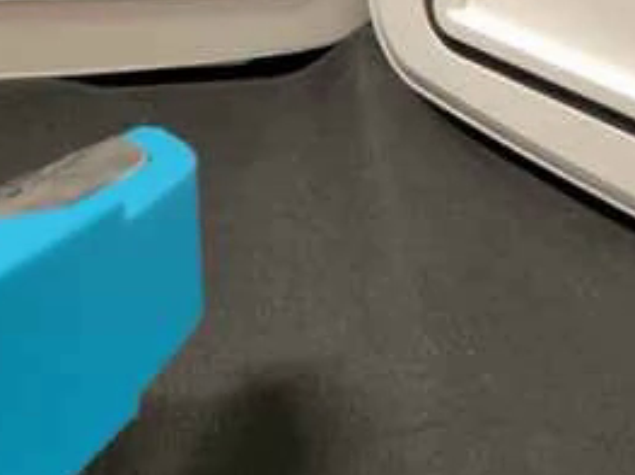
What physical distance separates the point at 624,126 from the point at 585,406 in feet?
0.295

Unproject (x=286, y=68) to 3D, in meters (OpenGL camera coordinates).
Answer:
(-0.010, 0.056, -0.355)

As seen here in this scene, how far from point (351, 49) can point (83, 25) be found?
0.088m

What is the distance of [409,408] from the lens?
0.223 meters

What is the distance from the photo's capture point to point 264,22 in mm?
352

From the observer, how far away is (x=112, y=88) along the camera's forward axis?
0.337 meters

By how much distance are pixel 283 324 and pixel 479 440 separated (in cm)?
5.4

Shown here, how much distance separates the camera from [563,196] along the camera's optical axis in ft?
0.980

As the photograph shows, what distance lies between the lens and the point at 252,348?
0.774ft

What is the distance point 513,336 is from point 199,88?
5.71 inches

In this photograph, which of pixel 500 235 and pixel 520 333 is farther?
pixel 500 235

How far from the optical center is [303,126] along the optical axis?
12.69 inches

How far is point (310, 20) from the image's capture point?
356mm

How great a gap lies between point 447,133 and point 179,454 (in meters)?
0.154

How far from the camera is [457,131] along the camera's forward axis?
1.069 ft

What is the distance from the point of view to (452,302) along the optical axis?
0.833ft

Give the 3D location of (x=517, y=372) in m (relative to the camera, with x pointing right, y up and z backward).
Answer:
(0.045, -0.031, -0.235)

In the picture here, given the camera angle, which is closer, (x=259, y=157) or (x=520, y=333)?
(x=520, y=333)

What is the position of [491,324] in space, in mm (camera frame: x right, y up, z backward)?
(41, -21, -248)

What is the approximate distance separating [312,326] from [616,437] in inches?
2.83
